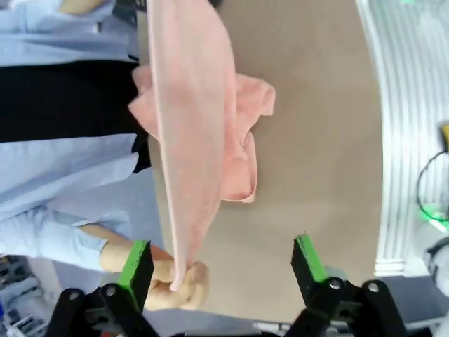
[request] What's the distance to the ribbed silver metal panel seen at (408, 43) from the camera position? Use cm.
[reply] 51.0 centimeters
